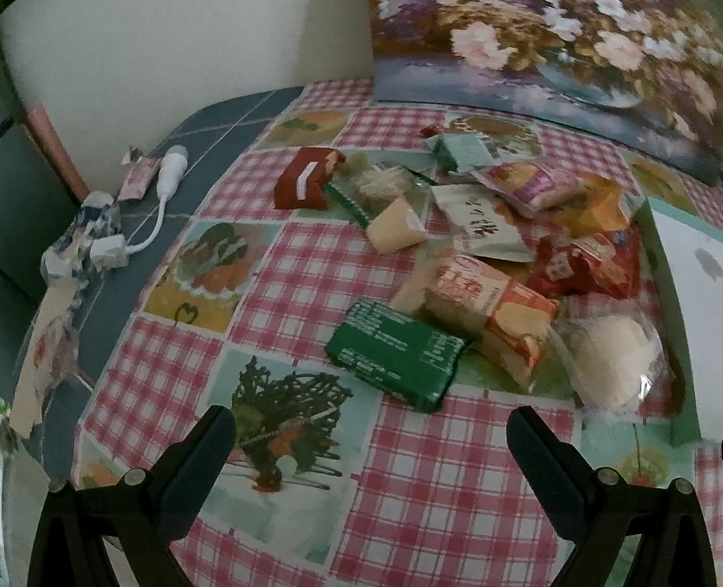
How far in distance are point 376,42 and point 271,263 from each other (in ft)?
1.173

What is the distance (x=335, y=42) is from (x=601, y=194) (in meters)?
0.497

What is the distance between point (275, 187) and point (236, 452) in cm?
23.4

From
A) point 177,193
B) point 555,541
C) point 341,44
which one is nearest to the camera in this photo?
point 555,541

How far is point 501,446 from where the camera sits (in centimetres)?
15.5

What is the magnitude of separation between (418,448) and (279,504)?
0.087 m

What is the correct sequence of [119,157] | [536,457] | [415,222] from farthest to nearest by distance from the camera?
[119,157] > [415,222] > [536,457]

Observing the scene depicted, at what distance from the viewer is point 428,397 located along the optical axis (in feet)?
0.519

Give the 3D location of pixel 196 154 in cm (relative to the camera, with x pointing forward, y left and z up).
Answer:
(42.2, 25.8, 22.2)

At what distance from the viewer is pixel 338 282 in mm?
236

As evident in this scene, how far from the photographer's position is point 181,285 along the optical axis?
0.264 meters

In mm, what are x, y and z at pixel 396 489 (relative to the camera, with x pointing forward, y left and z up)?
(150, -19, -107)

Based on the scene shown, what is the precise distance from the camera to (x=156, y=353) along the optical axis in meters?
0.227

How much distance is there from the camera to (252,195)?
320 mm

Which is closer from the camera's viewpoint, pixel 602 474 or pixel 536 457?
pixel 602 474

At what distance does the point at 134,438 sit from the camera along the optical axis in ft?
0.602

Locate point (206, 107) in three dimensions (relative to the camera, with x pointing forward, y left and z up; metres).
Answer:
(0.579, 0.352, 0.431)

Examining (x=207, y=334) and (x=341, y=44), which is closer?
(x=207, y=334)

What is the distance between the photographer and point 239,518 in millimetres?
145

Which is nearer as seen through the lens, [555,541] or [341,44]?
[555,541]

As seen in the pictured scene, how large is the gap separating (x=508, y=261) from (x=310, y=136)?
294 mm

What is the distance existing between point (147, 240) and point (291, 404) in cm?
28.2

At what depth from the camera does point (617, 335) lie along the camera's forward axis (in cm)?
13.9
